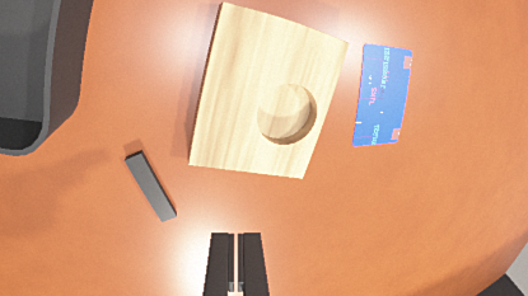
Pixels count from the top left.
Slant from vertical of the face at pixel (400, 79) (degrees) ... 90
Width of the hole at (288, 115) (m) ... 0.042
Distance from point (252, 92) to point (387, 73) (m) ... 0.118
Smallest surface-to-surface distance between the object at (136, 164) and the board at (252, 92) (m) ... 0.028
